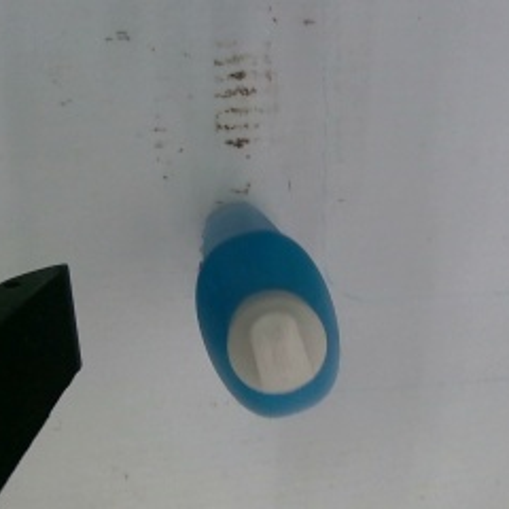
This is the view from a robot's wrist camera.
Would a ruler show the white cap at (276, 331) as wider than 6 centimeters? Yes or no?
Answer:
No.
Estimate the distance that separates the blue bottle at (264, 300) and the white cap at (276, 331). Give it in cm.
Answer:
~1.4 centimeters.
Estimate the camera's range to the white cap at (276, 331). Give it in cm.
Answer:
~14.0 centimeters.
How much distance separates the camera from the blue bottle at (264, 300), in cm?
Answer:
~15.0 centimeters.
